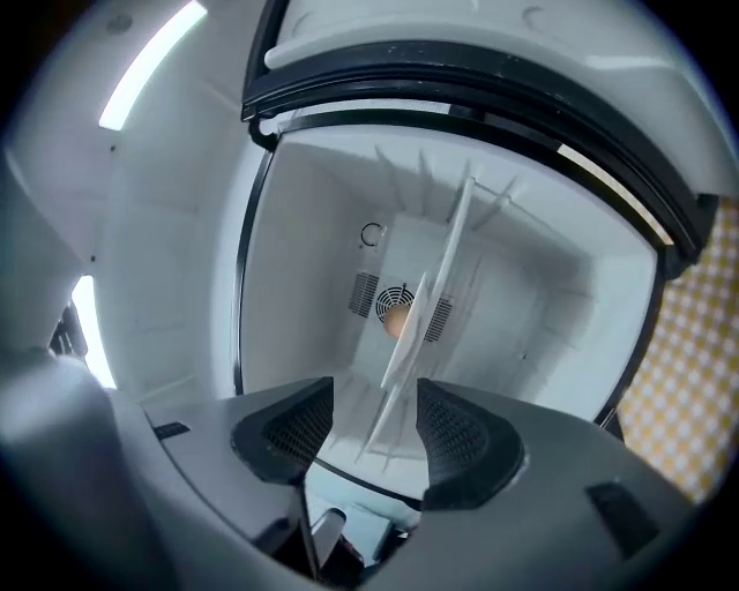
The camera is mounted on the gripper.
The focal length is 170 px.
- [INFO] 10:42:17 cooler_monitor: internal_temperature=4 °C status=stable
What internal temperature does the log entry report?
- The log entry reports an internal temperature of 4 °C.
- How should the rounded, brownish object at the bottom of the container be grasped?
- Gently, with light, even pressure.
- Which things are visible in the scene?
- Gripper jaws, open white container, divider panel, rounded tan object, vents, checked cloth.
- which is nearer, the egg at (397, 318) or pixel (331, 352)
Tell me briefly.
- The egg at (397, 318) is closer to the camera.
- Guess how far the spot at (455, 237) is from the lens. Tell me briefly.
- Somewhere near 5.8 inches.
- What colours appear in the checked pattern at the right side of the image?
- The checked pattern is yellow and white.
